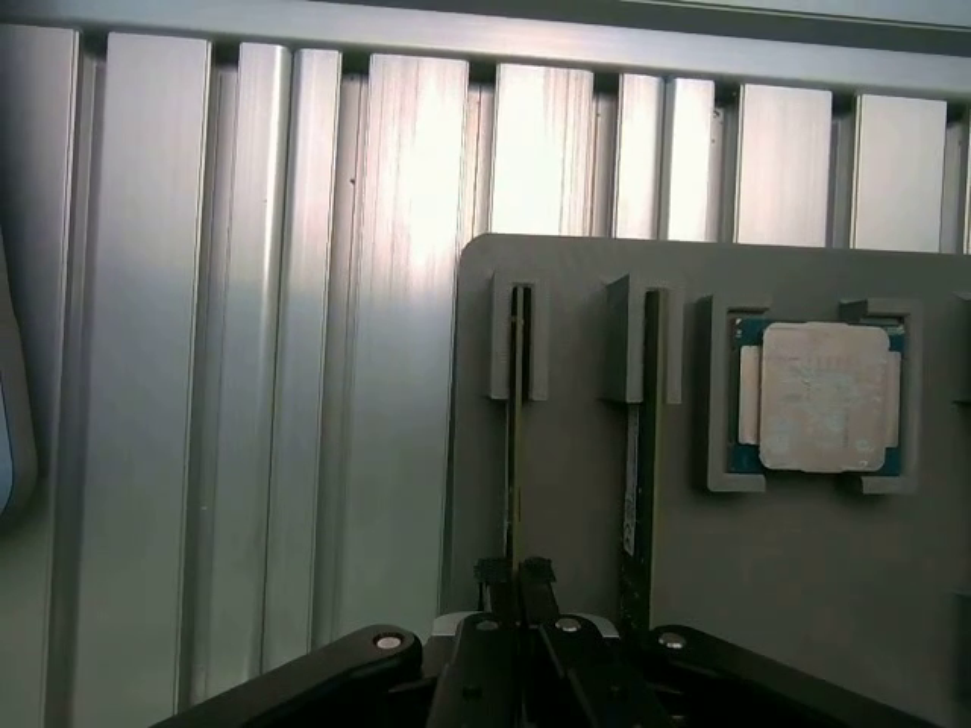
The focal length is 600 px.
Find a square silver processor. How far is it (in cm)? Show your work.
Pixel: (827, 387)
Endpoints: (824, 473), (830, 324)
Apparent span = √((830 − 824)² + (473 − 324)²) = 149 px
Real span ≈ 4.3 cm
Depth = focal length × real span / apparent span = 600 × 4.3 / 149 = 17.3 cm
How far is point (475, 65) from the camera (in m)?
0.192
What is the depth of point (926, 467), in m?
0.186
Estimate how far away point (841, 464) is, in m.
0.172
